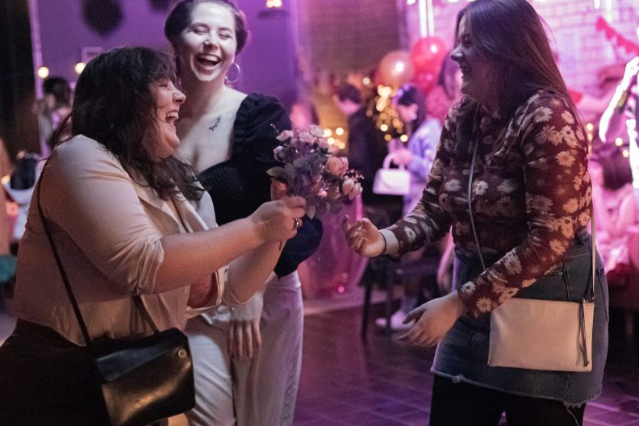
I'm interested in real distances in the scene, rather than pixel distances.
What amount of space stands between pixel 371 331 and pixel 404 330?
40 centimetres

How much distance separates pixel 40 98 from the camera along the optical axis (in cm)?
890

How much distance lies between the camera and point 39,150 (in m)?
9.80

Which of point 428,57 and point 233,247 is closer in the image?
point 233,247

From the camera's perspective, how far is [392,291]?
23.2ft

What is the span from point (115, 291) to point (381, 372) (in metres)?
4.15

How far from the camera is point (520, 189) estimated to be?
2.43 metres

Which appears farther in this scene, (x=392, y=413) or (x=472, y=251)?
(x=392, y=413)

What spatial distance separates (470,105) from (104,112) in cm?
100

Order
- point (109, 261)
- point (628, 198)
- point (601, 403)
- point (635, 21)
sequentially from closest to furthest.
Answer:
point (109, 261) → point (601, 403) → point (628, 198) → point (635, 21)

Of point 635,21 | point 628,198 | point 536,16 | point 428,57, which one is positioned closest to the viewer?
point 536,16

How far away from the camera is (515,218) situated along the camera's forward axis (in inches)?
95.8

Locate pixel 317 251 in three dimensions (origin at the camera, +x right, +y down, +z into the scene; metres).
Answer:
(-0.01, 0.12, 3.14)

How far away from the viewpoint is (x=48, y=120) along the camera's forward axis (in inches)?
322

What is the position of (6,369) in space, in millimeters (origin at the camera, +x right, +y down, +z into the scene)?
(-665, 331, 2123)

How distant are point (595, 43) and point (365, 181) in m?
2.50

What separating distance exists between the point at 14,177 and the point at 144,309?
6.40 metres

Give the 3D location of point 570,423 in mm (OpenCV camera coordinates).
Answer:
(626, 527, 2468)

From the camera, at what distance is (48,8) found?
9.65m

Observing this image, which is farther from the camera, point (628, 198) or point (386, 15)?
point (386, 15)

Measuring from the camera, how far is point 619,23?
7.86 metres

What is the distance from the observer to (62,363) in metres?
2.08

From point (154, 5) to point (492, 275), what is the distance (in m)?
8.22
